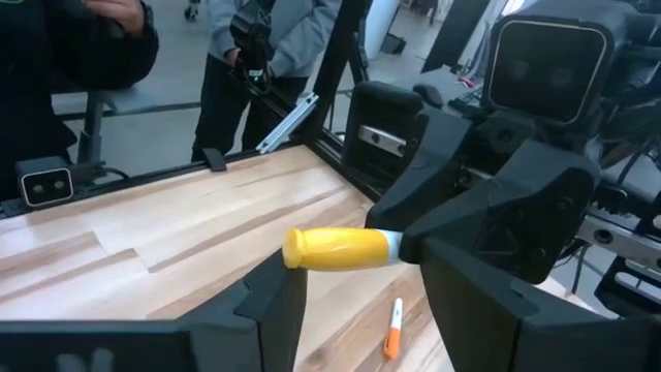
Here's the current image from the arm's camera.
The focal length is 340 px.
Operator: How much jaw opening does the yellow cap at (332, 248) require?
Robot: 12 mm
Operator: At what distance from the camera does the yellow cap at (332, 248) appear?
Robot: 93 mm
